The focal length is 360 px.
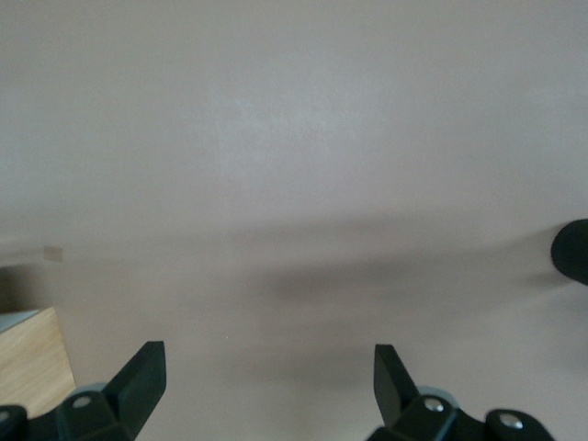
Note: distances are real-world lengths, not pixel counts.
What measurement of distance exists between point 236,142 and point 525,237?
0.449 m

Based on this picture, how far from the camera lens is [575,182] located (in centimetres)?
50.9

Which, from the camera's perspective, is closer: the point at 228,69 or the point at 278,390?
the point at 228,69

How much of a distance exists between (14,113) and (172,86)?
0.784ft

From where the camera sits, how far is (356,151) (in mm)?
511

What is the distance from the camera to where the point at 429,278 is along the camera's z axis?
537 millimetres

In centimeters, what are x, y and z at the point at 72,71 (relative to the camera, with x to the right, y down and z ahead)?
(-32.2, -21.6, 50.5)

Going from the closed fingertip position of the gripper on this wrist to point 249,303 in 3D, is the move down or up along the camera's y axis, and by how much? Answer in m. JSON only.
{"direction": "down", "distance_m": 0.067}

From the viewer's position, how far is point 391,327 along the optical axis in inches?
21.66

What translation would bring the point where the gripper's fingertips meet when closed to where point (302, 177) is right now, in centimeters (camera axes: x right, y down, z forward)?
(2.0, -12.4, 35.5)

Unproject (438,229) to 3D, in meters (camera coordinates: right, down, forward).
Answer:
(0.211, 0.011, 0.525)

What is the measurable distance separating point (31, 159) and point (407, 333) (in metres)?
0.628

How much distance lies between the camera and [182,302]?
0.553 m

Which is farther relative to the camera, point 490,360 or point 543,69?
point 490,360

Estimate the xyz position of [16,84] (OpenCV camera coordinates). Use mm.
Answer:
(-404, -198, 510)

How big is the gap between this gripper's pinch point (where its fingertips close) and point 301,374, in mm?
443

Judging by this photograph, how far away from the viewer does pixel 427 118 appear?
50.2cm

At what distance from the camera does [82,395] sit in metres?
0.124

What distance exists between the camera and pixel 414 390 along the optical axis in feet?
0.376

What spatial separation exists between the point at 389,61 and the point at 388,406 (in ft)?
1.556

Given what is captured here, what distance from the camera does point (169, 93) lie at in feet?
1.660

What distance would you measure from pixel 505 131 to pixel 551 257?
202 mm

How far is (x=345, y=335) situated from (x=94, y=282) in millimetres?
402

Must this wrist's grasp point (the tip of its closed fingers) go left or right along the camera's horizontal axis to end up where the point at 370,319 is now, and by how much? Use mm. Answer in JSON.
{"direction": "right", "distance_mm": 126}
